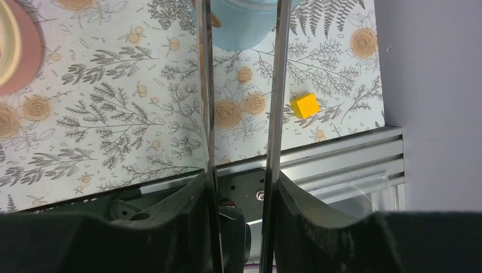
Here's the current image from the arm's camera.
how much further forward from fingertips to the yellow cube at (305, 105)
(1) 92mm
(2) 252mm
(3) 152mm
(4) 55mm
(3)
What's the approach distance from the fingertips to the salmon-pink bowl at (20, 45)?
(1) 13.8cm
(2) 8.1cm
(1)
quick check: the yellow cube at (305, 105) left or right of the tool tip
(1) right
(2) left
(1)
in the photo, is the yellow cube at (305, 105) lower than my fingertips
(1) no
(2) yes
(1)
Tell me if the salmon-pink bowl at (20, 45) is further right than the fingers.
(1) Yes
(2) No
(2)
